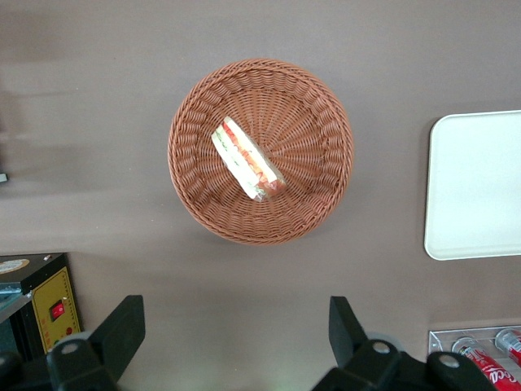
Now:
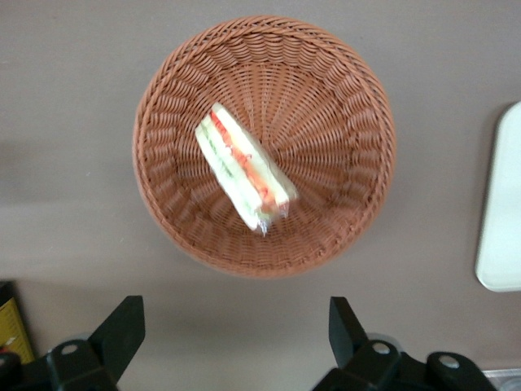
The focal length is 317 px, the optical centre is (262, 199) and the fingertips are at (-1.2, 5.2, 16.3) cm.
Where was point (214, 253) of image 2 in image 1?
[223, 227]
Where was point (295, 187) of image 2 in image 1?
[284, 177]
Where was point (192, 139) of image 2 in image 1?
[208, 143]
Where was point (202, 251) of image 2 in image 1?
[214, 225]
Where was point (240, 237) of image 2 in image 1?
[242, 217]
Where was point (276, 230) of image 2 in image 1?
[270, 213]
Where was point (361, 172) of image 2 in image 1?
[331, 166]
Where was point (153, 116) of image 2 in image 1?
[183, 125]
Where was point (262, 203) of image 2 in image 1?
[259, 181]
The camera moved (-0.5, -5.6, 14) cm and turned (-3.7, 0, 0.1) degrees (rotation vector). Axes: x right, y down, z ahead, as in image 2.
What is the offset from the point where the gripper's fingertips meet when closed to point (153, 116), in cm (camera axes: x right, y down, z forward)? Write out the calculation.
In image 1: (183, 125)
Lens distortion: small
Corrected for the turn = (183, 125) rotated by (3.7, 0, -0.1) degrees = (181, 103)
Disparity in x = 181 - 153 = 28 px
Pixels from centre = 181 - 262 = -81 px
Depth = (focal length × move right - pixels from centre × move ahead) / disparity = (317 × (-0.5) - (-81) × 14) / 28 = (-158.5 - (-1134)) / 28 = 975.5 / 28 = 34.8 cm
Right of the camera = (x - centre x) × depth / focal length = (153 - 262) × 34.8 / 317 = -12.0 cm
Down from the camera = (y - centre y) × depth / focal length = (116 - 199) × 34.8 / 317 = -9.1 cm
From the fingertips = (right, down, depth) - fingertips = (-12.0, -9.1, 34.8) - (-1.2, 5.2, 16.3) = (-10.8, -14.3, 18.5) cm
Is that point where the fingertips would close? no
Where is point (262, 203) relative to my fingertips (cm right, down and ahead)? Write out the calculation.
In image 1: (259, 181)
Lens distortion: small
Corrected for the turn = (259, 181) rotated by (3.7, 0, -0.1) degrees = (259, 160)
Disparity in y = 160 - 203 = -43 px
Pixels from centre = 160 - 199 = -39 px
Depth = (focal length × move down - pixels from centre × move ahead) / disparity = (317 × (-5.6) - (-39) × 14) / (-43) = (-1775.2 - (-546)) / (-43) = -1229.2 / (-43) = 28.6 cm
Right of the camera = (x - centre x) × depth / focal length = (262 - 262) × 28.6 / 317 = 0.0 cm
Down from the camera = (y - centre y) × depth / focal length = (203 - 199) × 28.6 / 317 = 0.4 cm
From the fingertips = (right, down, depth) - fingertips = (0.0, 0.4, 28.6) - (-1.2, 5.2, 16.3) = (1.2, -4.8, 12.3) cm
Is that point where the fingertips would close? no
